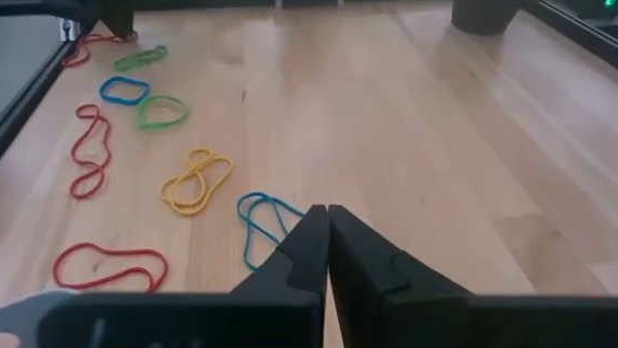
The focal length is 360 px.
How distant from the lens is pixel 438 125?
0.38 meters

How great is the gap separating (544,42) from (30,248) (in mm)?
673

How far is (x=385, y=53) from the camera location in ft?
1.62

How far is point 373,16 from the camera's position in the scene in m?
0.59

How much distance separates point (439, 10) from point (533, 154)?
0.38 m

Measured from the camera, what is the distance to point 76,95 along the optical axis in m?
0.40

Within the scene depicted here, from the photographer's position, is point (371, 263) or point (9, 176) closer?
point (371, 263)

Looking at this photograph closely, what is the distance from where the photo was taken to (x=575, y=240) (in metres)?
0.28

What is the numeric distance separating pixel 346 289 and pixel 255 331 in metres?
0.06

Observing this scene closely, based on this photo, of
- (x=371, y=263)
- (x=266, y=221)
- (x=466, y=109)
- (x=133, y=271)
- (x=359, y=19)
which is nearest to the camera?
(x=371, y=263)

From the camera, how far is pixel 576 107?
1.354 ft

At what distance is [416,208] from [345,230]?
0.22 metres

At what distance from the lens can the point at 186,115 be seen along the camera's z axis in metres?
0.37

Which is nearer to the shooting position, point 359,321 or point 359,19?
point 359,321

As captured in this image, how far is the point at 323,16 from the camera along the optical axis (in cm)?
58.3

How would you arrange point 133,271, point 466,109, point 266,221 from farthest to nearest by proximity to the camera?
point 466,109 → point 266,221 → point 133,271

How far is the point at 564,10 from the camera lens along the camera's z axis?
1.892 feet

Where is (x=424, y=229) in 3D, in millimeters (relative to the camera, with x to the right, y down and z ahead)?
(89, 43, 279)

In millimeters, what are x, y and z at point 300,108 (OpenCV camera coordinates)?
(-10, -72, 391)

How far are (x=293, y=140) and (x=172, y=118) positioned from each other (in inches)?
5.27

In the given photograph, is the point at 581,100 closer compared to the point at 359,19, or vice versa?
the point at 581,100

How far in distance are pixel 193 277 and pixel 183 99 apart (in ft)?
0.75

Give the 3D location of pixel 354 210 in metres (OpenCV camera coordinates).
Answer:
(0.037, 0.029, 0.290)
